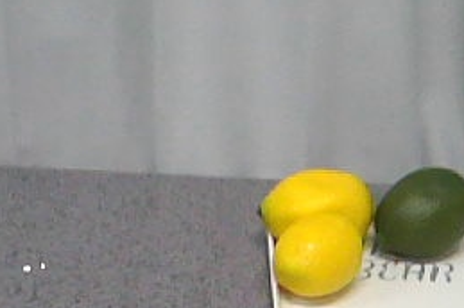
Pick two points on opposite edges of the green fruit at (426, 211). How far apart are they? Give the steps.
Actual size ≈ 7.1 cm
Edges: (426, 167), (426, 258)
Apparent size = 258 - 167 = 91 px
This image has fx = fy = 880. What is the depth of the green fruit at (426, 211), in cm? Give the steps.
Distance = focal length · actual size / apparent size = 880 · 7.1 / 91 = 68.7 cm
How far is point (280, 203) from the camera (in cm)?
66.3
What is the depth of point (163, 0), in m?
0.722
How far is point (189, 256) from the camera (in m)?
0.675
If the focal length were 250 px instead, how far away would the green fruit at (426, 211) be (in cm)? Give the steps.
Distance = focal length · actual size / apparent size = 250 · 7.1 / 91 = 19.5 cm
